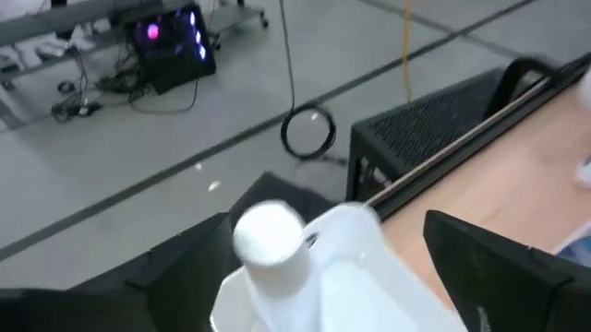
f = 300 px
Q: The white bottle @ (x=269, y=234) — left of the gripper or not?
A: yes
